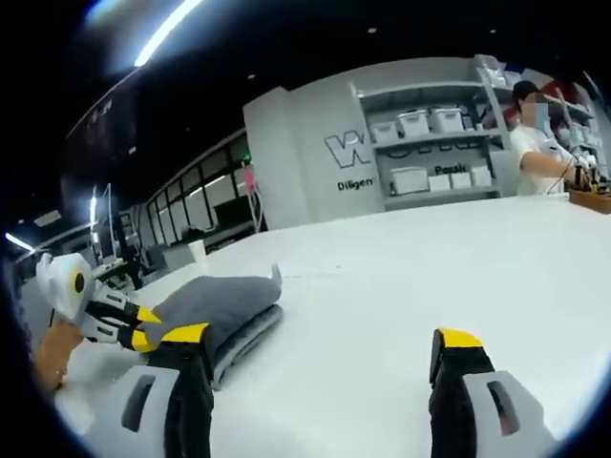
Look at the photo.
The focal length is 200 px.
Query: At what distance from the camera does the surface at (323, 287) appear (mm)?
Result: It's about 315mm away.
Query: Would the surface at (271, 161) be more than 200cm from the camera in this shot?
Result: Yes
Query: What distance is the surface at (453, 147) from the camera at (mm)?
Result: Approximately 1909mm.
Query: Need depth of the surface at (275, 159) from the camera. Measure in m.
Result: Its depth is about 2.59m.
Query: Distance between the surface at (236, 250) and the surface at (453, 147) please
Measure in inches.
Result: roughly 103in
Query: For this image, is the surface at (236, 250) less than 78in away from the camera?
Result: Yes
